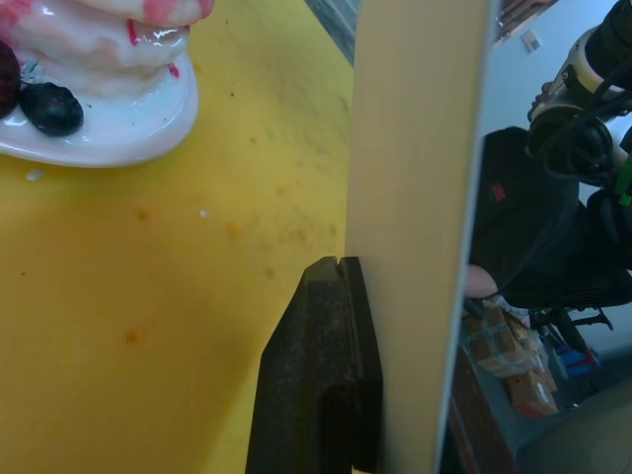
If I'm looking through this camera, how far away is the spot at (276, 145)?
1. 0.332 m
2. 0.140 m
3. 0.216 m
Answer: 3.
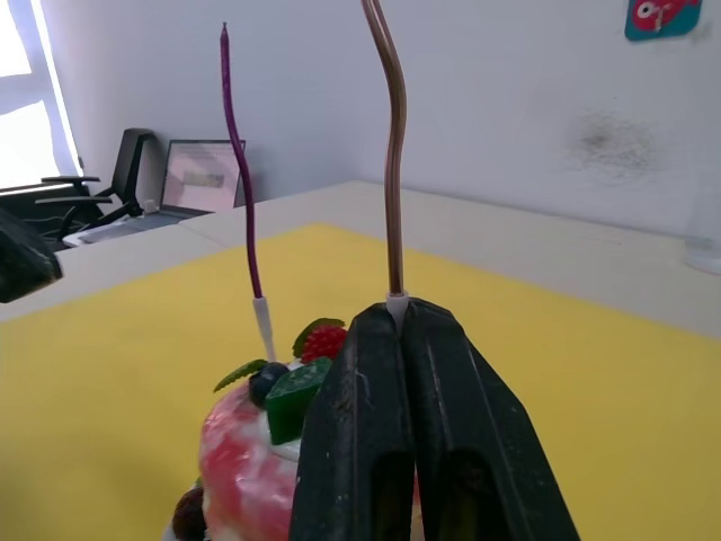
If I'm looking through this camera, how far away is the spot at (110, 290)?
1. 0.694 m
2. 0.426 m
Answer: 2.
